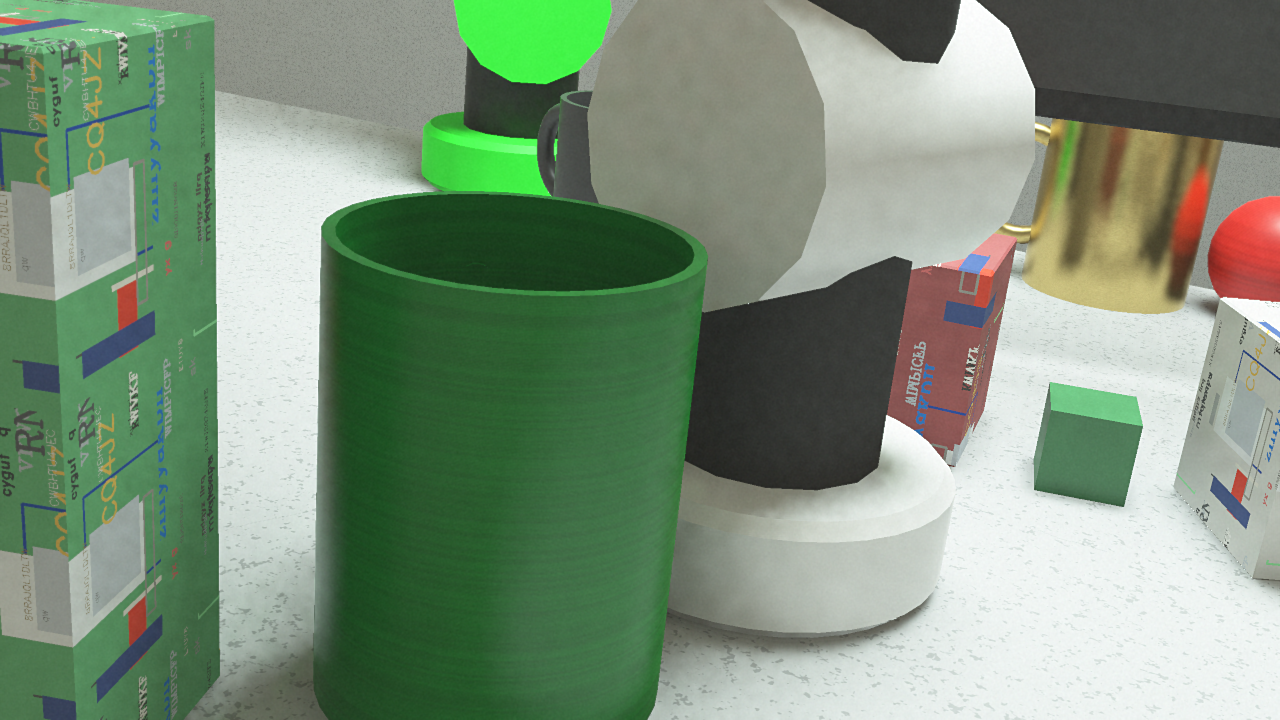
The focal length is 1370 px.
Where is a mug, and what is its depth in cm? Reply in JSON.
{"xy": [499, 455], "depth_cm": 27.5}
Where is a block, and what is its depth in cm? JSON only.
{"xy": [1087, 444], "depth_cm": 47.0}
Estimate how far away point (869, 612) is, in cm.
37.1
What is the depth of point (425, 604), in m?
0.29
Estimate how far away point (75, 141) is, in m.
0.23
